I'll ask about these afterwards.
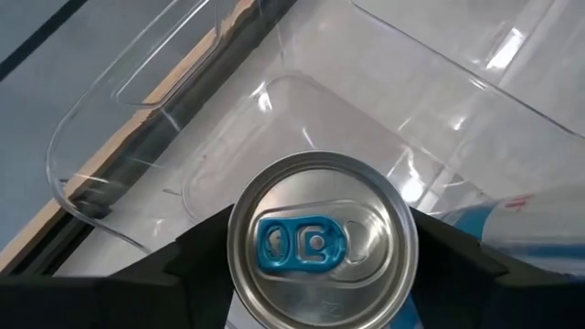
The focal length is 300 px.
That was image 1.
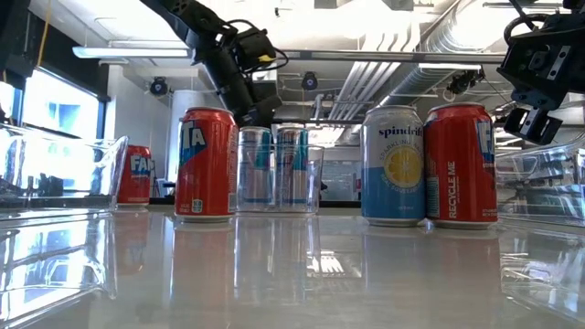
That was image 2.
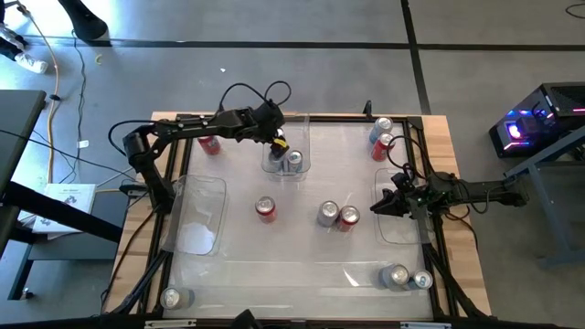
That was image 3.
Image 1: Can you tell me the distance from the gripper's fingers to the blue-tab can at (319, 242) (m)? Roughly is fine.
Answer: 0.04 m
